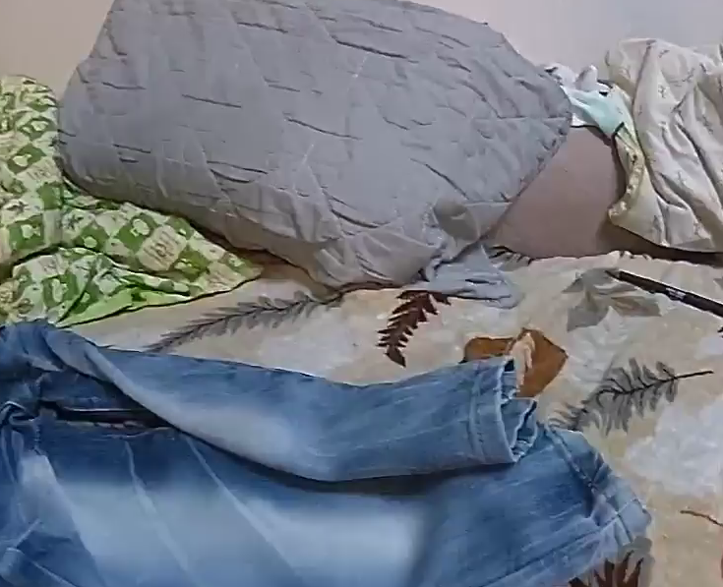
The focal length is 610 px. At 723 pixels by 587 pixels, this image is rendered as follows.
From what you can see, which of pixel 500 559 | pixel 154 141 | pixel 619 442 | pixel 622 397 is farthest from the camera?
pixel 154 141

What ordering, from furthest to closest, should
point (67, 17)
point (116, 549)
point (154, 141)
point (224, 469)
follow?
point (67, 17)
point (154, 141)
point (224, 469)
point (116, 549)

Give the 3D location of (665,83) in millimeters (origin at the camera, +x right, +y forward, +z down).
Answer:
(402, 712, -303)

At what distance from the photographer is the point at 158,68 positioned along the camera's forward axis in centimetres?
67.5

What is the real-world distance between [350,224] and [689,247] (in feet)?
1.44

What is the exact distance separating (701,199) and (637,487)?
450 millimetres

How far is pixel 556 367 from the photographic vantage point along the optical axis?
1.626ft

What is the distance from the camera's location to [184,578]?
29.9 cm

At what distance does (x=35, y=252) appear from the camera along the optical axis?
604mm

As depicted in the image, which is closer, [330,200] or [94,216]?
[330,200]

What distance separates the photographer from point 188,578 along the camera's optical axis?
11.76 inches

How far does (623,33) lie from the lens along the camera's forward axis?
2.941 ft

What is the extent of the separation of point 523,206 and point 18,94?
702 mm

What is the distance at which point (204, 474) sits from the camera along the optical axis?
355 mm

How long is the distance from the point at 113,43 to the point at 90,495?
0.62 m

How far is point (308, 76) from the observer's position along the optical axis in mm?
640

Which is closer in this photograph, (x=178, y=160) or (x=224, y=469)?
(x=224, y=469)

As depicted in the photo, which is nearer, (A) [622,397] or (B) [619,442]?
(B) [619,442]

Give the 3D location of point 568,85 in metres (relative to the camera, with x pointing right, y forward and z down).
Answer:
(0.269, 0.743, -0.288)

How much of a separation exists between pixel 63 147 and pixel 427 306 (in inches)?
18.98

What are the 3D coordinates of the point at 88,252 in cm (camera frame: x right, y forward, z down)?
(-30.6, 63.6, -5.7)

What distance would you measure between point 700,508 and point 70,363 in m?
0.48

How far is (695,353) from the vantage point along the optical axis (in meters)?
0.51
